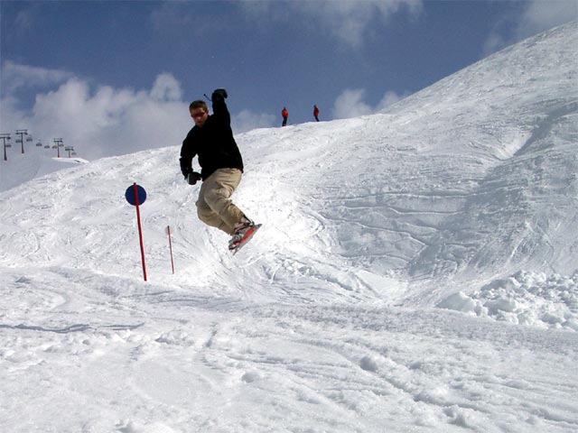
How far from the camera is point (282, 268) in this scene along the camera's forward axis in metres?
11.2

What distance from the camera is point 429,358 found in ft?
10.3

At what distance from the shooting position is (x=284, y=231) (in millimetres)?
13297

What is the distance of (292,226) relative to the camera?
1359cm

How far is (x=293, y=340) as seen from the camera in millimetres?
3914

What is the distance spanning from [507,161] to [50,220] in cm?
1474

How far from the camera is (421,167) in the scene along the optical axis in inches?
564

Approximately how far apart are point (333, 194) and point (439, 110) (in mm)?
8750

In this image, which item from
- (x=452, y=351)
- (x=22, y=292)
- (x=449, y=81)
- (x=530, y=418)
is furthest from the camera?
(x=449, y=81)

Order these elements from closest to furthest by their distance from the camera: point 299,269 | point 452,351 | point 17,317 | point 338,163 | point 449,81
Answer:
point 452,351
point 17,317
point 299,269
point 338,163
point 449,81

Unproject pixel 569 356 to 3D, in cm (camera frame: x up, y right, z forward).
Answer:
(-87, 174, 300)

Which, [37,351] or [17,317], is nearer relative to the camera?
[37,351]

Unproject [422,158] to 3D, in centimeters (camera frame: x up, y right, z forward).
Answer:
(181, 413, 1498)

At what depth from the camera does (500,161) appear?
517 inches

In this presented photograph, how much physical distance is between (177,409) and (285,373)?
0.80 m

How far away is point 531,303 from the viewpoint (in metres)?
5.94

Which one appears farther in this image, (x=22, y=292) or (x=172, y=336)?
(x=22, y=292)

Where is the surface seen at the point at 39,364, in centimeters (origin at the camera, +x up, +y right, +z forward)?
(-103, -173, 335)

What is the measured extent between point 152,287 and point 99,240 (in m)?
8.32

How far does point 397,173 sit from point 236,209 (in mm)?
9450

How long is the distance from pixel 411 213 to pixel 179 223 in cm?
687

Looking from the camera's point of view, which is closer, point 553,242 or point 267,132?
point 553,242

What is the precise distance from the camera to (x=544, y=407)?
2.40m
